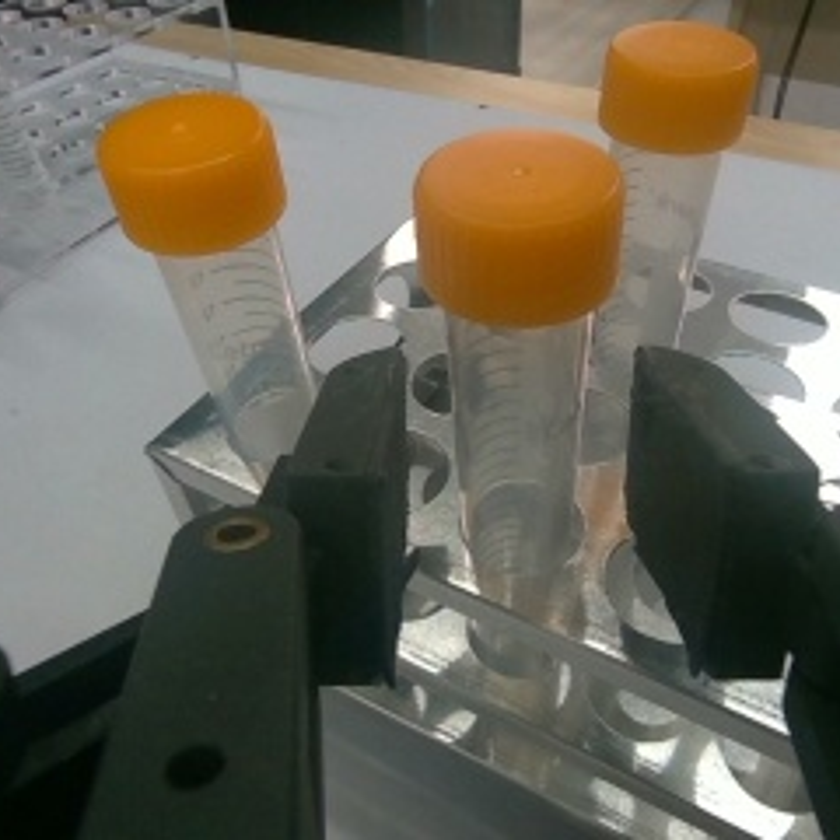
Operator: Is the orange cap near [190, 159] wider than 0.034 metres in width?
[A] No
[B] Yes
Robot: A
Operator: Compared with the orange-capped graduated tube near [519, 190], is the orange cap near [190, 159] further right or left in the photo?
[A] right
[B] left
Robot: B
